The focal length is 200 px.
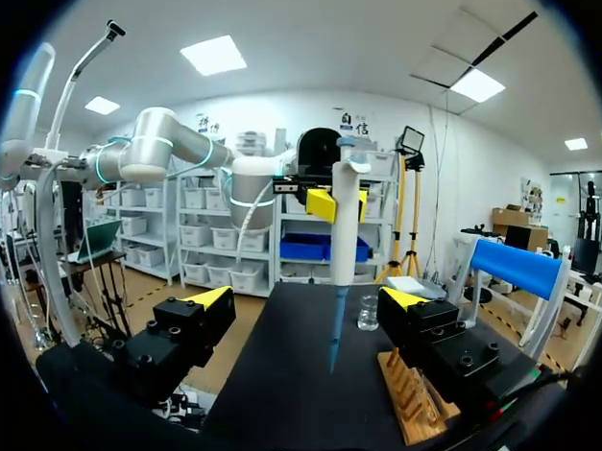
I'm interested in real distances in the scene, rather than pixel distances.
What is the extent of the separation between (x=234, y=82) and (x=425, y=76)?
237.5 cm

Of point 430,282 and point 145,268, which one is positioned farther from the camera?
point 145,268

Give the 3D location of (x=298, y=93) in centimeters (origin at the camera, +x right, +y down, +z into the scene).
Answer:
(-5.2, -175.2, 228.8)

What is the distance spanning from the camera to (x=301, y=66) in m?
1.78

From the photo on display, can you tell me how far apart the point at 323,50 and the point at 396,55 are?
74.5 cm

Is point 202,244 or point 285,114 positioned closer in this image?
point 202,244

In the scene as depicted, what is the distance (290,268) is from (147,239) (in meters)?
1.99

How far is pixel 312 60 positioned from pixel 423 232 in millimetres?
2510

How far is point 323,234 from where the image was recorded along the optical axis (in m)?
2.47

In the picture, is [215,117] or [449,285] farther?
[215,117]

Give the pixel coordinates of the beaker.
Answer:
[367,314]

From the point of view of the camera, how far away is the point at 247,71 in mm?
1848

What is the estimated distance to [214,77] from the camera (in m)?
1.88

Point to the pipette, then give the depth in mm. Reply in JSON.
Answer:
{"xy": [344, 225], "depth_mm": 181}

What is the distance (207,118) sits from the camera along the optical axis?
2418 mm

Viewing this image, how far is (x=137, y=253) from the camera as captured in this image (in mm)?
2257

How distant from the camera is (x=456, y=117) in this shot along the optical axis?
2107mm

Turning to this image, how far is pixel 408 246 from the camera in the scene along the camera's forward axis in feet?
7.72

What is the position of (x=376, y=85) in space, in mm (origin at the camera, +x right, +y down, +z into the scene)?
(951, -1768, 1991)
